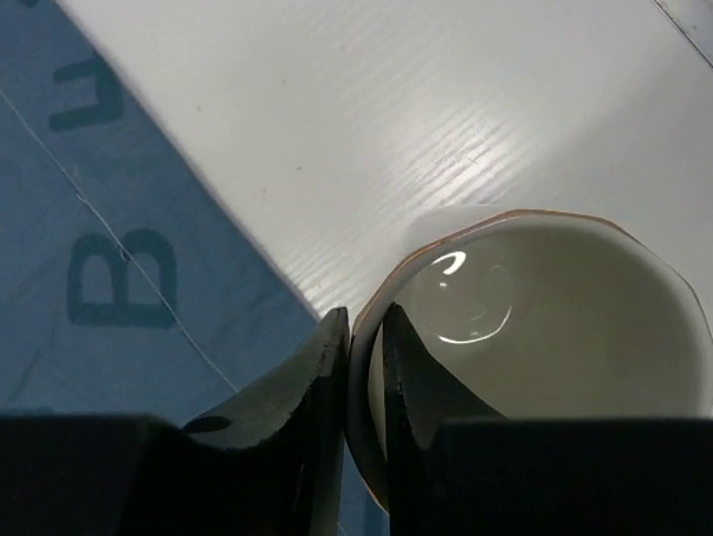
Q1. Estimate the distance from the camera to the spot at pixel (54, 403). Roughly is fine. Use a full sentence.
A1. The distance from the camera to the spot at pixel (54, 403) is 27 centimeters.

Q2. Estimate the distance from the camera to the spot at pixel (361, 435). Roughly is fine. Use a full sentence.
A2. The distance from the camera to the spot at pixel (361, 435) is 12 centimeters.

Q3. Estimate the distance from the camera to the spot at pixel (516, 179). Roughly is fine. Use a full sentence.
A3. The distance from the camera to the spot at pixel (516, 179) is 23 centimeters.

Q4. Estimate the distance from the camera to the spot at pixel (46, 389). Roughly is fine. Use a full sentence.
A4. The distance from the camera to the spot at pixel (46, 389) is 27 centimeters.

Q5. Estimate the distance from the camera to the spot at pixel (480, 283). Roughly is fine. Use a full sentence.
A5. The distance from the camera to the spot at pixel (480, 283) is 20 centimeters.

